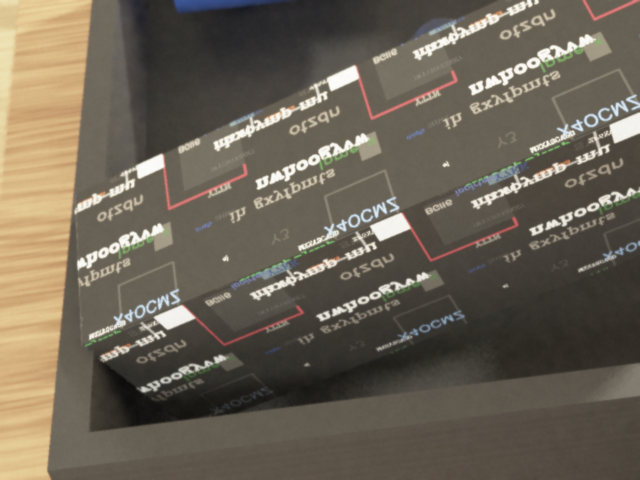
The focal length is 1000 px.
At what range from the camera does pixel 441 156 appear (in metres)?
0.293

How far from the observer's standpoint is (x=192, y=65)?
0.536 m

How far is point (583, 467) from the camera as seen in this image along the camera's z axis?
314mm

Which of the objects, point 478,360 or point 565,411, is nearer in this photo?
point 565,411

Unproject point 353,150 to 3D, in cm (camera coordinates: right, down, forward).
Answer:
(1.0, -2.7, 30.8)

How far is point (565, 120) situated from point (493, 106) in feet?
0.075

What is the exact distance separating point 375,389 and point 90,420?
0.408ft

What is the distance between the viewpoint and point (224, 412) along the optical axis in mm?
358

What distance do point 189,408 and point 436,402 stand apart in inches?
3.94

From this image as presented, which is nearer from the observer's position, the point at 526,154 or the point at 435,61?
the point at 526,154

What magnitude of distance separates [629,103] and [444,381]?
0.146m

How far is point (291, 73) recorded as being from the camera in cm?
52.6

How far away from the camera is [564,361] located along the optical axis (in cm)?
38.7

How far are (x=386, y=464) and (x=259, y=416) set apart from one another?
42 mm

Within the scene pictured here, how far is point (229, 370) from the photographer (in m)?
0.337

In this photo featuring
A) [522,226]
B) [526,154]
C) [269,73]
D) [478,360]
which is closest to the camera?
[526,154]

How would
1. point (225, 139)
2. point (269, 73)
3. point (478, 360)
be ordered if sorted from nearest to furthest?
point (225, 139) → point (478, 360) → point (269, 73)

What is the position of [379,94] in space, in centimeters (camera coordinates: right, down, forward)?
(1.9, -4.6, 31.6)

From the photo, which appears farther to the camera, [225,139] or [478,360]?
[478,360]

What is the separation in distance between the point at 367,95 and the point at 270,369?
9.8 centimetres

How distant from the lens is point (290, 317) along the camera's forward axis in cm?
32.0

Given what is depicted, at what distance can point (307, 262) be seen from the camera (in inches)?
11.77

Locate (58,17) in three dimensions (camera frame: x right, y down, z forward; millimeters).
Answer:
(-152, -129, 583)
